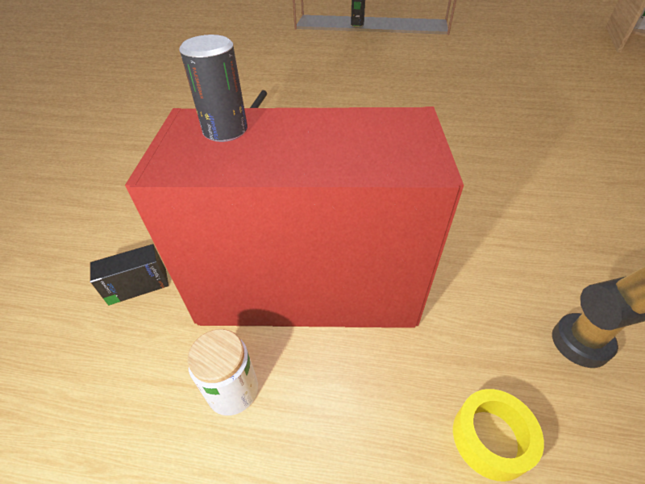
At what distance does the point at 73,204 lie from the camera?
952 millimetres

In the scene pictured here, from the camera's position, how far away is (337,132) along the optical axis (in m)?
0.545

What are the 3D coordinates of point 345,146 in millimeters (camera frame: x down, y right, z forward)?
(-133, 32, 519)

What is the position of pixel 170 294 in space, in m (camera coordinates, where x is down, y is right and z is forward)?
(0.105, -0.307, 0.753)

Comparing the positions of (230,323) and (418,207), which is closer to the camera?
(418,207)

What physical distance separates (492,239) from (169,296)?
2.315 feet

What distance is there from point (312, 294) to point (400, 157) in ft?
0.862

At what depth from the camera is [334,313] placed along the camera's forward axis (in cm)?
66.1

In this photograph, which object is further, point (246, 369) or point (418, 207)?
point (246, 369)

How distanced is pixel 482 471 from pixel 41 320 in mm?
805

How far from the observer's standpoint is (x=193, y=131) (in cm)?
55.3

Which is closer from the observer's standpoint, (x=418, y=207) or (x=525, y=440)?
(x=418, y=207)

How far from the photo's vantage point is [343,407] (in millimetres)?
594

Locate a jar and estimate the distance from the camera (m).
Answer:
(223, 371), 0.502 m

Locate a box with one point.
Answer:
[128, 274]

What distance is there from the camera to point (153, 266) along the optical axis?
2.344ft

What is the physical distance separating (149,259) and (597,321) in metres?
0.771

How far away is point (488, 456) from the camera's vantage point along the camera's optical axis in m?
0.500

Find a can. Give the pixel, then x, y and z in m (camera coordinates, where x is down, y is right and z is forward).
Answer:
[214, 86], at (-0.197, -0.136, 0.472)

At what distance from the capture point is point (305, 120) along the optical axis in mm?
570
